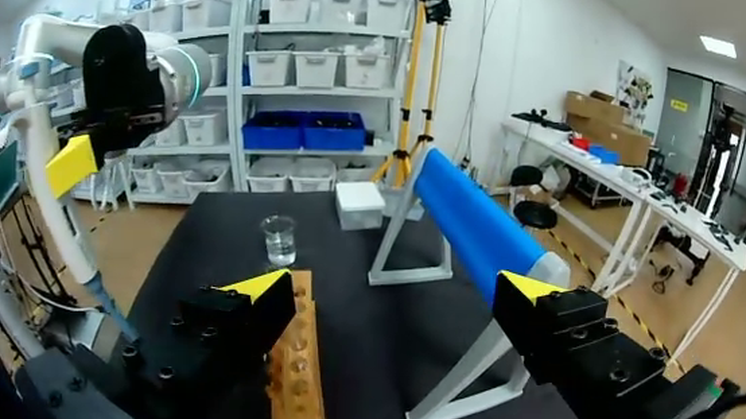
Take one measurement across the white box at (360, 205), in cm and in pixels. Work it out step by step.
True size ≈ 11.7 cm
Opposite edges: (335, 205), (385, 205)
Apparent size = 385 - 335 = 50 px
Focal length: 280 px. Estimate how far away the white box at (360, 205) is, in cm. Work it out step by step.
Depth = focal length × true size / apparent size = 280 × 11.7 / 50 = 65.5 cm
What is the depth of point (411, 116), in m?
2.504
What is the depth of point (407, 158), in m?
1.953
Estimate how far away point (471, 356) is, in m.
0.204
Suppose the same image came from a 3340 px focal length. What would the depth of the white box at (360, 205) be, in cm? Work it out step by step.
Depth = focal length × true size / apparent size = 3340 × 11.7 / 50 = 781.6 cm
